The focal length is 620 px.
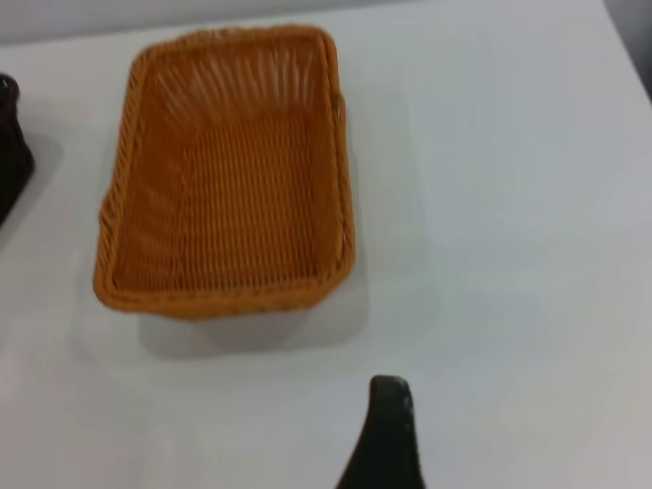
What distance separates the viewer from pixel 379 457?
0.309 feet

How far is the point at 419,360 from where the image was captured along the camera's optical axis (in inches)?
19.45

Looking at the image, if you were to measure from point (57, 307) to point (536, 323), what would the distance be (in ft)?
1.349

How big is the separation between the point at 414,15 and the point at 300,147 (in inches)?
8.76

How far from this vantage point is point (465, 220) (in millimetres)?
555

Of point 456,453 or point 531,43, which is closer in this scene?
point 456,453

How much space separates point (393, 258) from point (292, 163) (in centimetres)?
14.3

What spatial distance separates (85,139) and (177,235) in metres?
0.182

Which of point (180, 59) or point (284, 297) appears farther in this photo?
point (180, 59)

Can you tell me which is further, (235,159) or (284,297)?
(235,159)

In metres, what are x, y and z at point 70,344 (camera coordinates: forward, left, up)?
(0.537, 0.215, -0.082)

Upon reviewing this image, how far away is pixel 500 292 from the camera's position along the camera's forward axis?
0.515 m

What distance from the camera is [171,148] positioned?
611 mm

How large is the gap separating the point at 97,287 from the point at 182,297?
6.4 cm

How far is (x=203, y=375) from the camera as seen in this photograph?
1.667 ft

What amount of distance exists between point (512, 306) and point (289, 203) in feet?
0.716

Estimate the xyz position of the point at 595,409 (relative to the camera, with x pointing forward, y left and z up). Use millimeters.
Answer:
(458, -201, -117)

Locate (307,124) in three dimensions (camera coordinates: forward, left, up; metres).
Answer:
(0.628, 0.014, 0.127)

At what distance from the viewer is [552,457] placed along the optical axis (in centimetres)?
44.4

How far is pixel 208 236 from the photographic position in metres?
0.570

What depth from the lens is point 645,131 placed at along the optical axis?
0.582m
